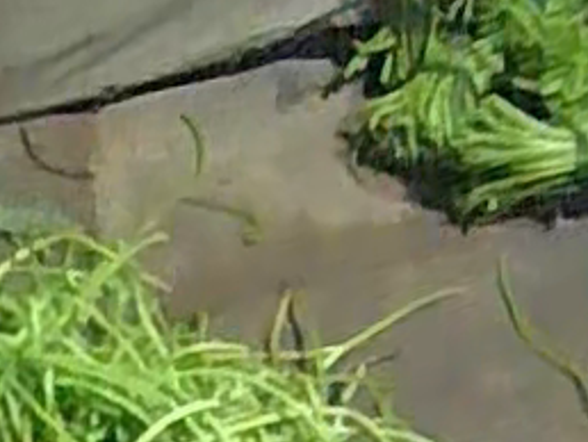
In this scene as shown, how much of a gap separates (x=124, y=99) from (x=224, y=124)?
0.263 feet

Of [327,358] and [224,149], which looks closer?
[327,358]

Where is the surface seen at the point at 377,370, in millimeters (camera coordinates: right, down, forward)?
(52, 94, 912)

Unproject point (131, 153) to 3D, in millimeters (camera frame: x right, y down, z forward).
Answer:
(-118, -49, 1043)

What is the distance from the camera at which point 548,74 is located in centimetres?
103.8

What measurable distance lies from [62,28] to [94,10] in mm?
30

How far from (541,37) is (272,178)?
0.224 m

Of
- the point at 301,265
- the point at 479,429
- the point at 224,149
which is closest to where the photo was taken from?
the point at 479,429

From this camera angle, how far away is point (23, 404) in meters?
0.786

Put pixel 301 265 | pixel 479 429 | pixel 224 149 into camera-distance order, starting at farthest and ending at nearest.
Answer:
pixel 224 149, pixel 301 265, pixel 479 429

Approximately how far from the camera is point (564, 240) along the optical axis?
39.69 inches

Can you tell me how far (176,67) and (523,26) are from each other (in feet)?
0.874

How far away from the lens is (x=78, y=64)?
1.081 meters

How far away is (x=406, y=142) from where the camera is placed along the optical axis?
3.465 feet

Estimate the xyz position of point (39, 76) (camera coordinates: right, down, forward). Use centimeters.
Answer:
(-19.0, -10.8, 108.2)

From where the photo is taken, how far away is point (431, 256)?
3.265 feet

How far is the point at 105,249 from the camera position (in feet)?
2.751

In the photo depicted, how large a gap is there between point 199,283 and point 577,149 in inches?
10.68

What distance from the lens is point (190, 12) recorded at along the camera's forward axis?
1.053 metres

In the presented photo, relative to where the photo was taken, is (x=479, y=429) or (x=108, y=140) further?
(x=108, y=140)

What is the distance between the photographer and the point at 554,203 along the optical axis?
1.002 metres

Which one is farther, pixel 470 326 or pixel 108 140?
pixel 108 140

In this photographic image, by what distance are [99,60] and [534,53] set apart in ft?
1.051
